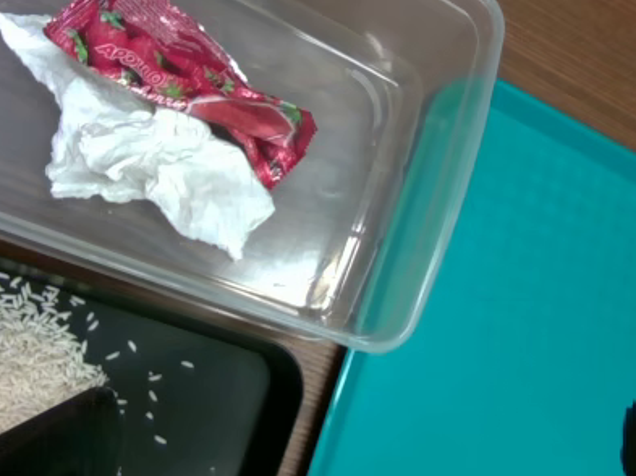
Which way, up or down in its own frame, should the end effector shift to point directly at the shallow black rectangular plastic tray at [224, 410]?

The gripper should go down.

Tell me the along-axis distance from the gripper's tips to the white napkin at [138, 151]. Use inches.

Approx. 7.0 in.

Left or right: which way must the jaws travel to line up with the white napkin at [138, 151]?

I'm going with left.

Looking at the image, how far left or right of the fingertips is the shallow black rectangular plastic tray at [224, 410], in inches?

That's 3.3 in left.

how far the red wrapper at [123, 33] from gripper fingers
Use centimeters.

I estimate 23.6 cm.

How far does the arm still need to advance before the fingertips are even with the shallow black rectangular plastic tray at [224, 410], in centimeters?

Estimated 14.7 cm.

